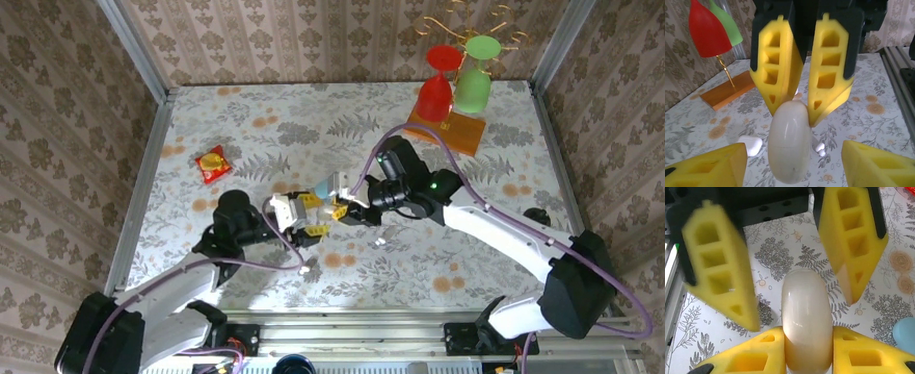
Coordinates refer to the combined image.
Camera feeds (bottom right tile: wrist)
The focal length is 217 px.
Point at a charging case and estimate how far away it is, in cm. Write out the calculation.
Location: (805, 312)
Edges: (782, 327), (831, 321)
Apparent size = √((831 - 782)² + (327 - 321)²) = 49 px
Real size ≈ 1.9 cm
Distance = focal length × real size / apparent size = 217 × 1.9 / 49 = 8.4 cm
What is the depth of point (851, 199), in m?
0.11
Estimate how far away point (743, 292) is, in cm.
10.0
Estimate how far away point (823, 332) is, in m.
0.08
